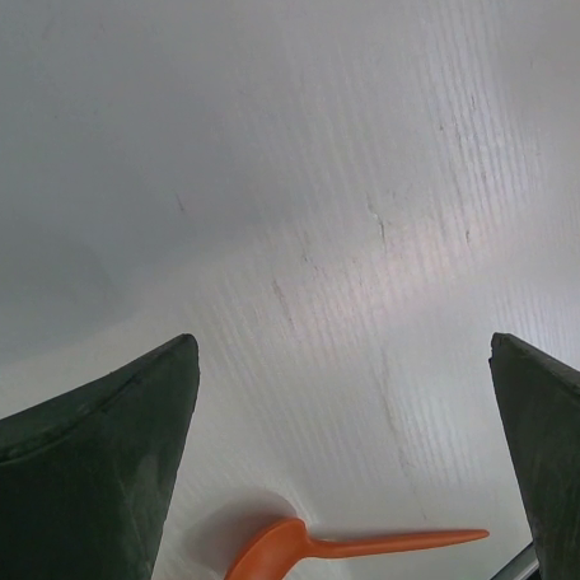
How far is the orange spoon at (261, 565) displaced sideways from the gripper fingers?
Answer: left: 1.4 inches
What's the camera depth reading for the orange spoon at (261, 565)?
Answer: 8.0 inches
